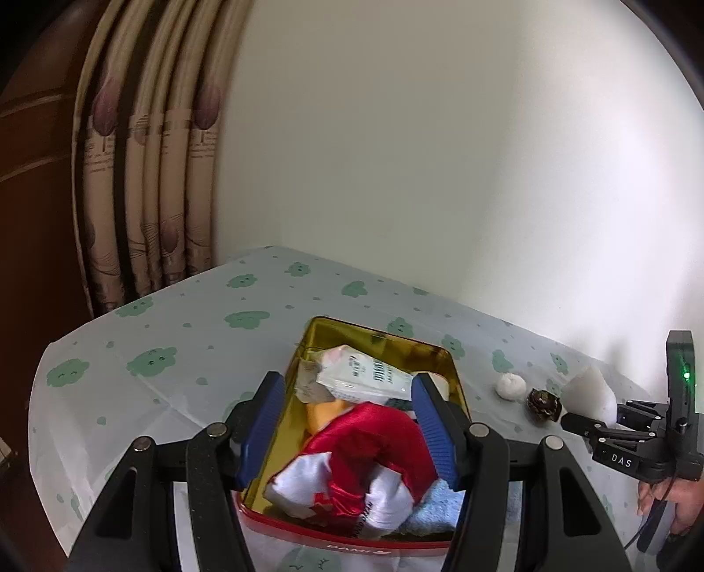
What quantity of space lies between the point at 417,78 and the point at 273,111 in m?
0.350

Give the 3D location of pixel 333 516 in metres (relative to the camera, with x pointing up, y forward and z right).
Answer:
(-0.136, 0.133, -0.009)

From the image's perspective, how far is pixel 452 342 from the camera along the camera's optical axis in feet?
1.403

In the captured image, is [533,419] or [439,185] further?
[439,185]

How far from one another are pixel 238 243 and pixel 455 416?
0.756 metres

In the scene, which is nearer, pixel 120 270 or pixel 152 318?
pixel 152 318

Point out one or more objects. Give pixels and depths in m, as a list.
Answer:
- plain white wall (440, 153): 0.444 m
- pleated beige patterned curtain (149, 176): 0.482 m
- light blue fluffy cloth (435, 505): 0.140 m
- table (184, 352): 0.274 m
- small white ball (511, 387): 0.310 m
- white packet (365, 373): 0.200 m

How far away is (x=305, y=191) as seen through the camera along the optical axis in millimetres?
584

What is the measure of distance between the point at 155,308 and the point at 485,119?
25.78 inches

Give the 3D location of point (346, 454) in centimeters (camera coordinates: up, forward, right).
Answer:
(-8.4, 13.5, 0.0)

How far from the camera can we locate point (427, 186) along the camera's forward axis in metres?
0.483

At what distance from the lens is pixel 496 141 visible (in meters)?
0.390

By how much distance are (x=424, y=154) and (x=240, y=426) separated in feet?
1.771

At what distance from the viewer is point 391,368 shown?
209 millimetres

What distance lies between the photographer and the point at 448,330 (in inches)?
17.98

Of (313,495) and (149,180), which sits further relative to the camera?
(149,180)

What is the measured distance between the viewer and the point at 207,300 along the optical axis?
382 millimetres

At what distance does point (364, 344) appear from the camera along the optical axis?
12.83 inches
